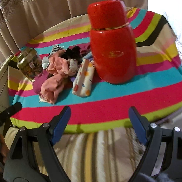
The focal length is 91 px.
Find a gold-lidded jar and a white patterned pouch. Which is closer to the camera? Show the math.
Gold-lidded jar: pixel (29, 62), depth ≈ 33.5 cm
White patterned pouch: pixel (84, 80), depth ≈ 27.0 cm
Comparison: 27.0 < 33.5
Closer: white patterned pouch
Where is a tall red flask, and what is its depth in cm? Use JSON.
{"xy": [112, 46], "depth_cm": 18.9}
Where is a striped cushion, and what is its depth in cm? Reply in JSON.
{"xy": [92, 152], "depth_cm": 13.3}
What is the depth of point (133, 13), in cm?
43.0
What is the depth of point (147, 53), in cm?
34.0
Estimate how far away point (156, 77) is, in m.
0.26
